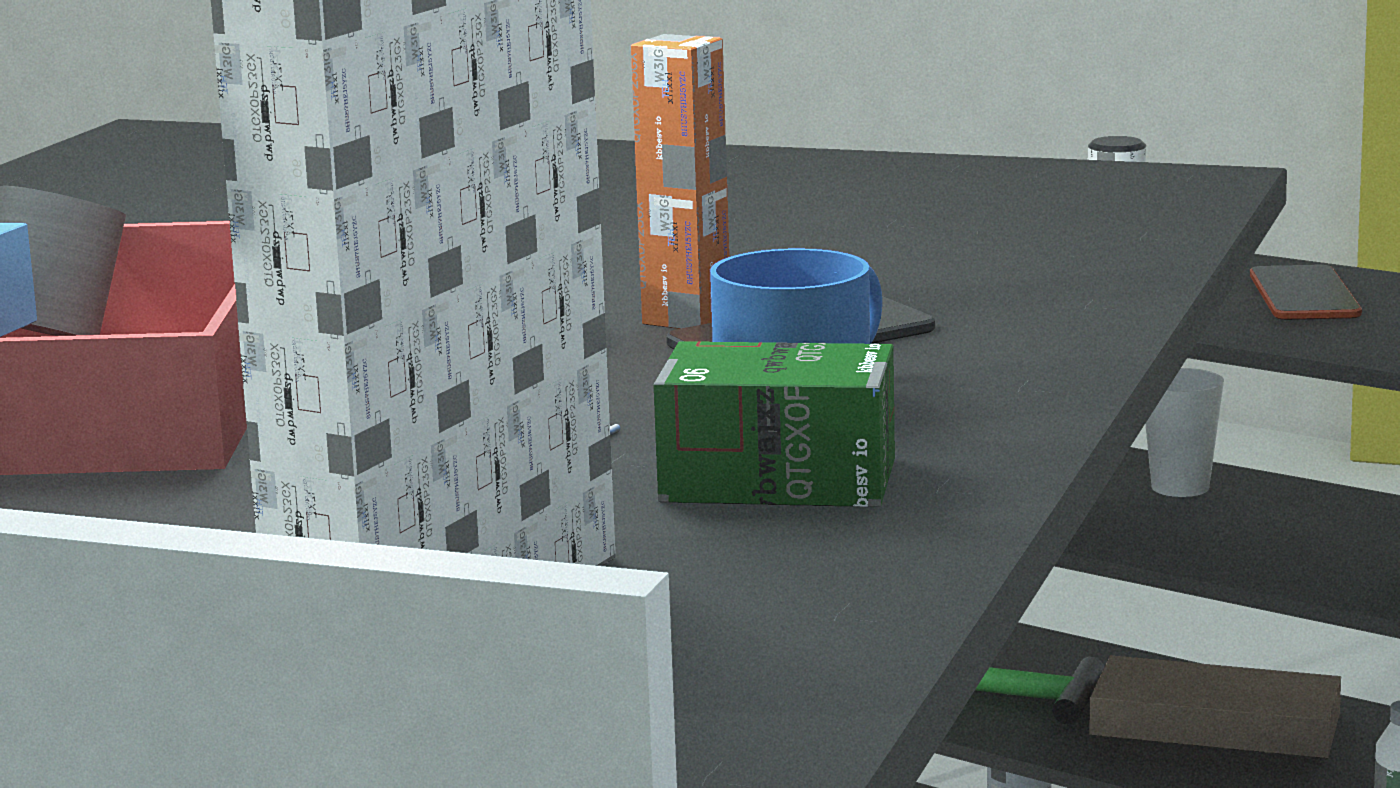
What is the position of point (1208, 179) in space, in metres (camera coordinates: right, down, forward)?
(0.379, -0.160, 2.083)

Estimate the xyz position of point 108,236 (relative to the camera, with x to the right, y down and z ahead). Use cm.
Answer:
(-35.3, -9.4, 167.2)

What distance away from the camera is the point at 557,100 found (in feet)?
4.138

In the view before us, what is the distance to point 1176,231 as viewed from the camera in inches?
76.21

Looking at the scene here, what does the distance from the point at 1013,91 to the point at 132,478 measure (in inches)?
120.57

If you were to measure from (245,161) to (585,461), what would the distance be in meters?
0.258

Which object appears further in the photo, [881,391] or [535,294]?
[881,391]

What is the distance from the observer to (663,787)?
2.756 ft

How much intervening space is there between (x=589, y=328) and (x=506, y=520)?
10.5 centimetres

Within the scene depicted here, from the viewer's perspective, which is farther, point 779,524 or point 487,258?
point 779,524

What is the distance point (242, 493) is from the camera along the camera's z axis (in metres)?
1.468

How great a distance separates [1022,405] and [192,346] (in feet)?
1.506

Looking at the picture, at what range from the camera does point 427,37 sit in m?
1.166

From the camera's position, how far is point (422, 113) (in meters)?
1.169

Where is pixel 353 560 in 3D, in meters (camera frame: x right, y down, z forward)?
(-0.105, 0.051, 0.850)

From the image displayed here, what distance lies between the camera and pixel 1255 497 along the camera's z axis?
266.9 cm

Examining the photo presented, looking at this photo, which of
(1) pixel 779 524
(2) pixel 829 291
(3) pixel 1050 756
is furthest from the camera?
(3) pixel 1050 756

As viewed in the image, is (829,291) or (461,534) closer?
(461,534)

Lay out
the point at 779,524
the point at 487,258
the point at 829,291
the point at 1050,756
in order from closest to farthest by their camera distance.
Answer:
the point at 487,258 → the point at 779,524 → the point at 829,291 → the point at 1050,756

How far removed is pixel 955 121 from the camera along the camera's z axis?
4486mm

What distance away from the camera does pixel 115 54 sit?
5.622 metres

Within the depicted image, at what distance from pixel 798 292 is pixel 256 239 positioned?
0.438 meters

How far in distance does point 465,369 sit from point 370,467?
0.253 ft
